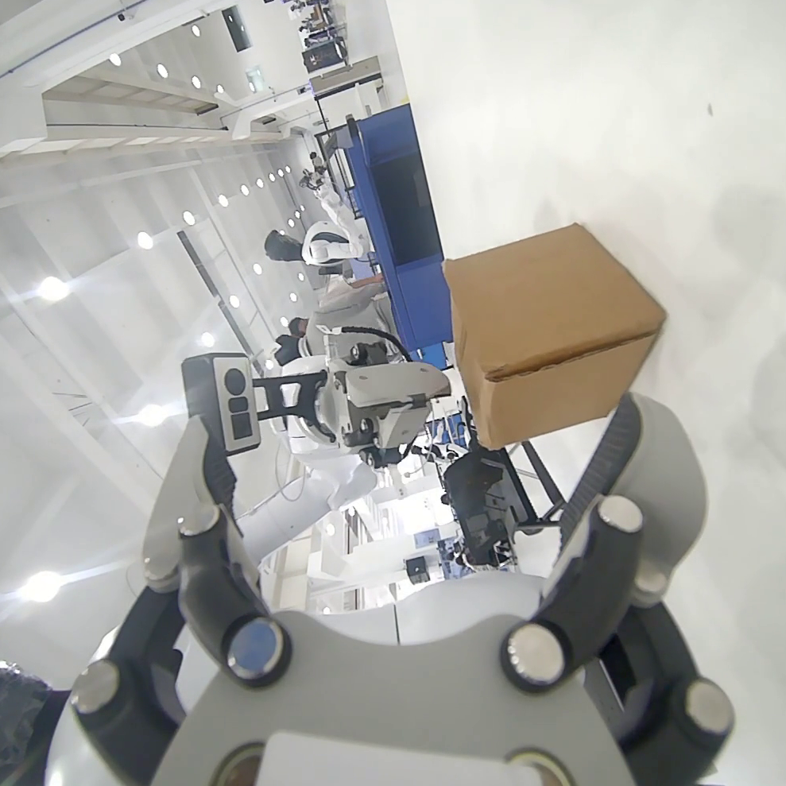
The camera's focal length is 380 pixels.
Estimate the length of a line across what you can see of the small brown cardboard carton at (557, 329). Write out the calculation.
Actual size: about 10.5 cm
Edge pixels: (530, 238), (585, 422)
Size in pixels = sqrt((585 - 530)^2 + (422 - 238)^2) = 192 px
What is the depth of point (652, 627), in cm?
7.2
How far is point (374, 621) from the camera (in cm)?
48.1
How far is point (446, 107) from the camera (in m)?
0.392
